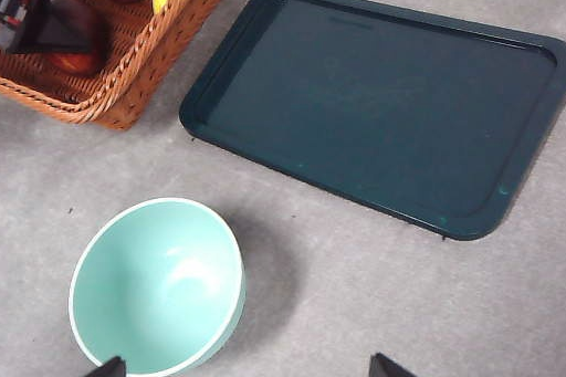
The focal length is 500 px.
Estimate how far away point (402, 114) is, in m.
0.365
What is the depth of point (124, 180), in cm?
42.7
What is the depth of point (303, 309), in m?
0.338
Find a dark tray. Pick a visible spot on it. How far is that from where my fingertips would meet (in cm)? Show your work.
Where the fingertips would meet: at (250, 371), depth ≈ 12.3 cm
Dark tray: at (381, 111), depth ≈ 37.1 cm
Ahead = object depth - fingertip depth = 37.1 - 12.3 = 24.8 cm
Right of the fingertips ≈ 10.0 cm
Down from the fingertips ≈ -13.4 cm
Total distance = √(ahead² + right² + down²) = √(24.8² + 10.0² + (-13.4)²) = 29.9 cm
